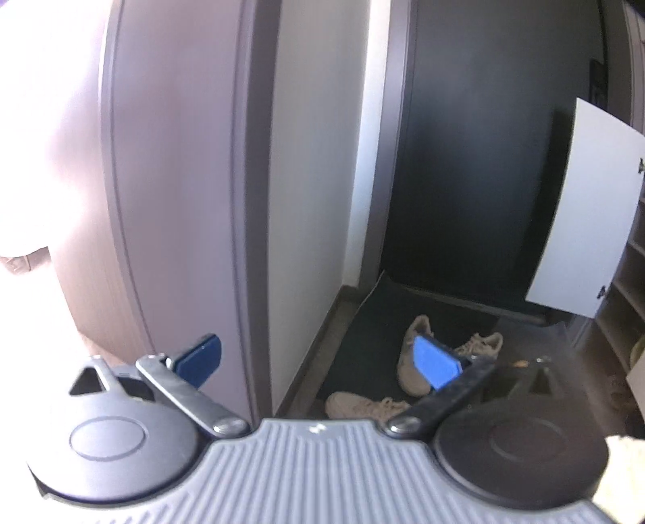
Which of the spot at pixel column 111, row 110 and the spot at pixel column 479, row 240 is the camera farther from?
=> spot at pixel column 479, row 240
Say the depth of the spot at pixel column 400, row 419. I need it in metres. Digits only.
=> 0.063
am i right that the spot at pixel column 126, row 168 is further from camera than the spot at pixel column 345, row 212
=> nope
